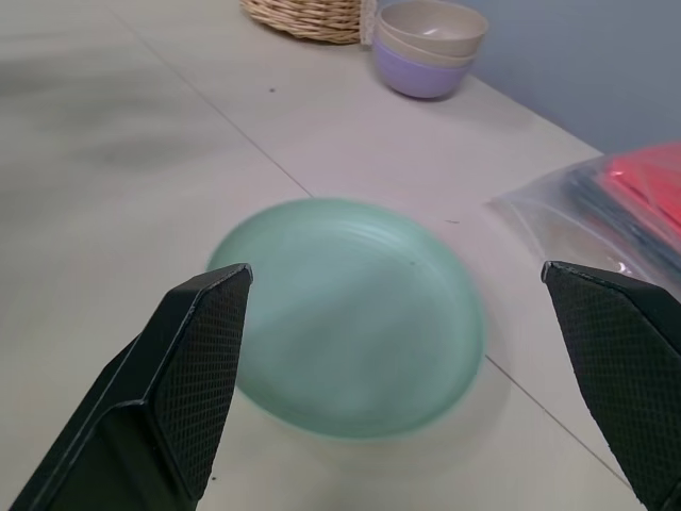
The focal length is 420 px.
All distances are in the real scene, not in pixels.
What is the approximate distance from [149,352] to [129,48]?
1.772 ft

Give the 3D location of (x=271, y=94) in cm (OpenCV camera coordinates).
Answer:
(-7.3, -18.8, 48.8)

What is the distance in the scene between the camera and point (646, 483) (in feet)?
0.226

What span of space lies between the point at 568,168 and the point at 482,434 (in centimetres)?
31.1

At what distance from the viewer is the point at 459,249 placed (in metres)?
0.370

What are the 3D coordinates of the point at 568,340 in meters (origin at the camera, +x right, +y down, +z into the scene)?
(0.053, 0.019, 0.094)

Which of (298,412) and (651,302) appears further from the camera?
(298,412)

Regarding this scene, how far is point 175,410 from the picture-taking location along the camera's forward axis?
0.207ft

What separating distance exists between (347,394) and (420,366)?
0.054m

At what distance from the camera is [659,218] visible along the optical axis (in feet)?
1.158

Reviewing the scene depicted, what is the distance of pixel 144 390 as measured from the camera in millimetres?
58

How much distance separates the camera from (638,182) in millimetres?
385

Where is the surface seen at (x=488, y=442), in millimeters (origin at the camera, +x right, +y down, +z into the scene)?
(93, 113, 252)

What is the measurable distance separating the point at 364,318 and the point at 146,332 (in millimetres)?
237

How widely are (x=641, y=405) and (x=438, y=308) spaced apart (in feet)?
0.777

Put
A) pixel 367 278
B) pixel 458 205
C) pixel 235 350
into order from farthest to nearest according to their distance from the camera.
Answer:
pixel 458 205, pixel 367 278, pixel 235 350

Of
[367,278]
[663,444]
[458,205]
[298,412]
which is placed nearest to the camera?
[663,444]

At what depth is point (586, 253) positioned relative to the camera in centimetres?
36.7

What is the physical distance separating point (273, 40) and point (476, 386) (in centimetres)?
52.3

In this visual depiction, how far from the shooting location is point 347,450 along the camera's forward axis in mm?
231

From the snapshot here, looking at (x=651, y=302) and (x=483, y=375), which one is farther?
(x=483, y=375)

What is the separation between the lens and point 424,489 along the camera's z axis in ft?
0.738

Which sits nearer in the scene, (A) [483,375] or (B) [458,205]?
(A) [483,375]
